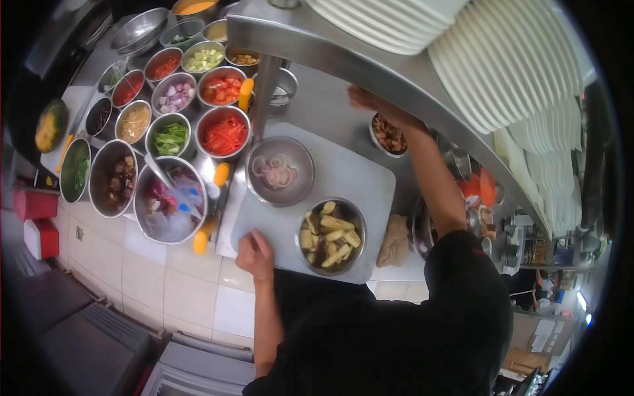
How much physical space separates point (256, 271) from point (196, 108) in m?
0.443

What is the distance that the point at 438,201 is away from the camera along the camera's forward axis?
0.305 metres

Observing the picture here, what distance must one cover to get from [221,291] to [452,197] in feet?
4.494

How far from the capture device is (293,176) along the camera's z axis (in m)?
0.485

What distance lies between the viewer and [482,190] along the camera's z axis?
53.9cm

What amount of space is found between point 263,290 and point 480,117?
0.483 meters

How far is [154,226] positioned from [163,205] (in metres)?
0.064

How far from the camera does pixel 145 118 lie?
36.3cm

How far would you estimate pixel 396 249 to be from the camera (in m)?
0.514

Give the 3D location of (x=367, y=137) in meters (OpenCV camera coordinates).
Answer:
(0.183, -0.161, 0.605)

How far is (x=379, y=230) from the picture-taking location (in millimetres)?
547

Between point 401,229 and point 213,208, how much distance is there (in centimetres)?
51.6

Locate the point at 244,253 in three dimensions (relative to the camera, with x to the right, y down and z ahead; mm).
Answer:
(-132, 133, 391)

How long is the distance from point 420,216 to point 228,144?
55.0 centimetres

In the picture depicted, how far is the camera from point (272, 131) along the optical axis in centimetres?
50.2

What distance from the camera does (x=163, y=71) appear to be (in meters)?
0.403

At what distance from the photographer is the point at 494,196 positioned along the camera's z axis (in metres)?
0.571

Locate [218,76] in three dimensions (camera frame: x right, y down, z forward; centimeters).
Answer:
(-24.2, -30.3, 44.7)
